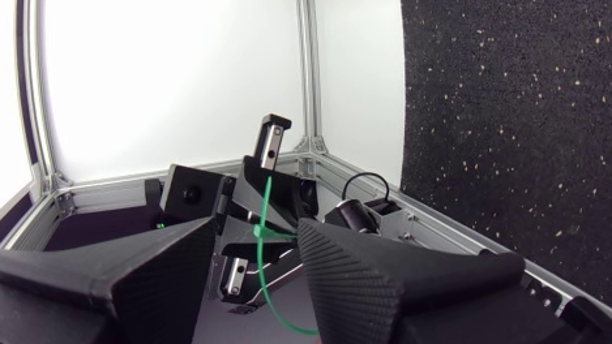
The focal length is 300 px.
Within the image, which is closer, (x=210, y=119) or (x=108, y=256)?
(x=108, y=256)

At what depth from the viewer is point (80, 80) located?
558 mm

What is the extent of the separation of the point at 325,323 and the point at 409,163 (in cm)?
47.0

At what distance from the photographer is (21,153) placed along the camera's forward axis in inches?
17.69

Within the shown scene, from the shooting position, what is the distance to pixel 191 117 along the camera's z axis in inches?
28.30

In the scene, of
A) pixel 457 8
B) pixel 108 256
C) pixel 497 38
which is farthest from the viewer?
pixel 457 8

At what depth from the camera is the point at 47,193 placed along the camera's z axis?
0.527 metres

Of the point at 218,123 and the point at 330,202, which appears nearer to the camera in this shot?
the point at 218,123

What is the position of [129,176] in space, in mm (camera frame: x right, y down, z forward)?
(-452, 19, 673)

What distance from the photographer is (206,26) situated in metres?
0.666

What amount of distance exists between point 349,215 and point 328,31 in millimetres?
483

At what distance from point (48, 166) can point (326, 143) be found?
760 mm

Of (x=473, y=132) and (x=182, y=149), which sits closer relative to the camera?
(x=473, y=132)

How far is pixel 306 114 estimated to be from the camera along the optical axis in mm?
833

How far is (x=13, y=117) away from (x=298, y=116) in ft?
2.521

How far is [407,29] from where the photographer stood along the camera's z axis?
0.452 meters

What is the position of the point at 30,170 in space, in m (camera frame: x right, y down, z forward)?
(-0.649, 0.013, 0.481)

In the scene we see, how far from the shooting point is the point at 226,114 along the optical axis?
0.757 metres

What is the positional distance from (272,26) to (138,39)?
0.360 metres

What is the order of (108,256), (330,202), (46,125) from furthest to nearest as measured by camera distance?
(330,202) → (46,125) → (108,256)

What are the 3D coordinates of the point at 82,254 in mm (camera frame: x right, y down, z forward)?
(-53, 22, 55)

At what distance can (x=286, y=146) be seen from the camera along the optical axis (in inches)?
33.61

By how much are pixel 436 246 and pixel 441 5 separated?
0.387 meters
